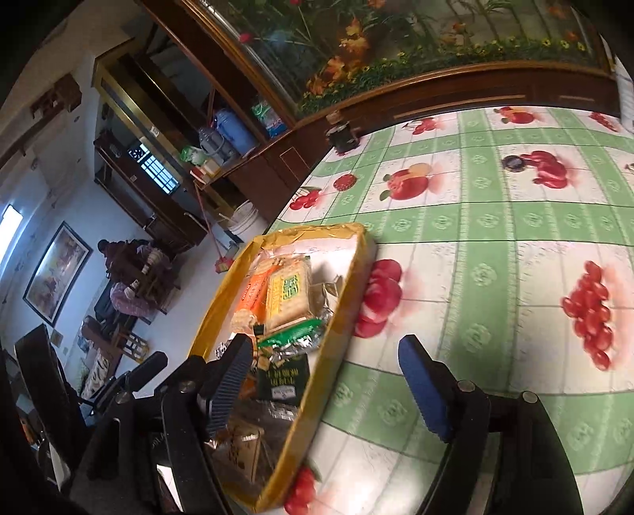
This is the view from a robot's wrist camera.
What's the camera depth reading for the spot at pixel x=524, y=273?
(a) 15.4 centimeters
(b) 9.0 centimeters
(a) 15.4 centimeters

What's the camera depth reading for the spot at pixel x=130, y=183?
(a) 250.6 centimeters
(b) 535.2 centimeters
(a) 250.6 centimeters

What's the camera depth reading for the spot at pixel x=213, y=167?
(a) 237.4 centimeters
(b) 109.4 centimeters
(c) 349.8 centimeters
(d) 161.2 centimeters
(d) 161.2 centimeters

What's the camera depth reading for the spot at pixel x=410, y=209?
(a) 59.8 centimeters
(b) 5.9 centimeters
(c) 27.6 centimeters
(d) 12.8 centimeters
(c) 27.6 centimeters

